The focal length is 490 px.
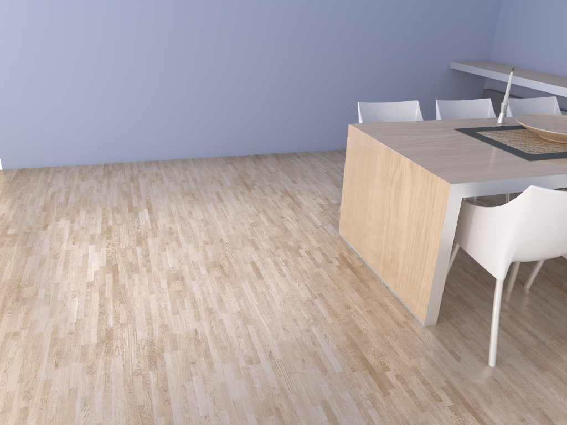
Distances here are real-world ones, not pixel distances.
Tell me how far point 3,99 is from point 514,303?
3.83 m

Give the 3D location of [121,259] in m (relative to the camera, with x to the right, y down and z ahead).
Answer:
(-0.91, 0.26, 2.77)

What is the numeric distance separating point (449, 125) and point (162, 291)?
1.91m

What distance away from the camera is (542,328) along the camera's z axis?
91.7 inches

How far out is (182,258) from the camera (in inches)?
110

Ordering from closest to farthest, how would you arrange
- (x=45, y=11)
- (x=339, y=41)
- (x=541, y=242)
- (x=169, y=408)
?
(x=169, y=408)
(x=541, y=242)
(x=45, y=11)
(x=339, y=41)

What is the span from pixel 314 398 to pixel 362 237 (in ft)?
3.85

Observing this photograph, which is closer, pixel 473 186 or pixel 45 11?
pixel 473 186

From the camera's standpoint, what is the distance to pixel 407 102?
324 cm

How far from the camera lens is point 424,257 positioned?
2.25m

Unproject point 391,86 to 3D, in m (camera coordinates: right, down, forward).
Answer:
(1.05, -1.23, 4.76)

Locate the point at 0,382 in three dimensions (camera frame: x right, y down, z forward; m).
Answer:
(-1.09, 0.65, 1.89)

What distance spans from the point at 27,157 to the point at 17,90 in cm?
55

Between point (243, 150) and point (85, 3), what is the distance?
5.68 ft

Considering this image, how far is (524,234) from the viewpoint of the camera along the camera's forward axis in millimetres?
1937

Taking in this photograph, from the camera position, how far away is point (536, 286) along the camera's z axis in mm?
2676

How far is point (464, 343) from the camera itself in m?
2.21

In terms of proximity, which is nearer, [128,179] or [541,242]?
[541,242]

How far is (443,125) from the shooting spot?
2.92 m

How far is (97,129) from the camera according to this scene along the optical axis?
161 inches

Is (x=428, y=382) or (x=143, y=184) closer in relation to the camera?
(x=428, y=382)

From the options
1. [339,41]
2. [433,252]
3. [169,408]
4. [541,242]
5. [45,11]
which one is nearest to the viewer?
[169,408]

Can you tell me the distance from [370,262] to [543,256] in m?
0.95
